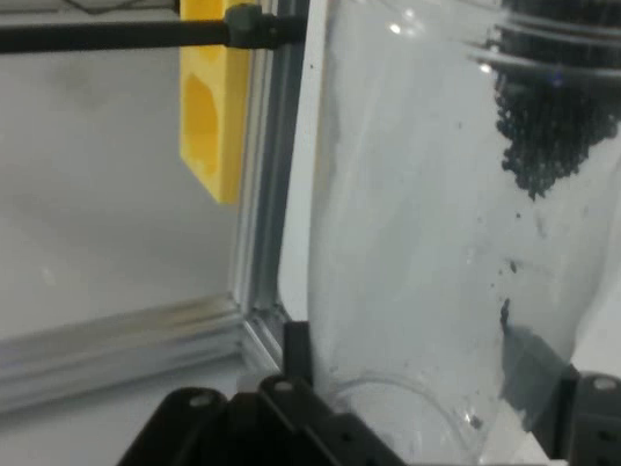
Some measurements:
Is the gap between the camera and the point at x=188, y=108 smaller than 80 inches? True or false?
true
Which one's further back, the point at x=196, y=231 or the point at x=258, y=101? Reply in plain English.
Of the point at x=196, y=231 and the point at x=258, y=101, the one sitting further away is the point at x=196, y=231.
Which one's nearer, the point at x=206, y=2 or the point at x=144, y=55? Reply in plain English.
Of the point at x=206, y=2 and the point at x=144, y=55, the one in front from the camera's view is the point at x=206, y=2.
The point at x=59, y=383 — depth? Reply in plain English.
The point at x=59, y=383 appears at a camera distance of 31.5 inches.
Give me the depth of the point at x=189, y=77. Reply in plain English.
The point at x=189, y=77 lies at roughly 34.8 inches from the camera.
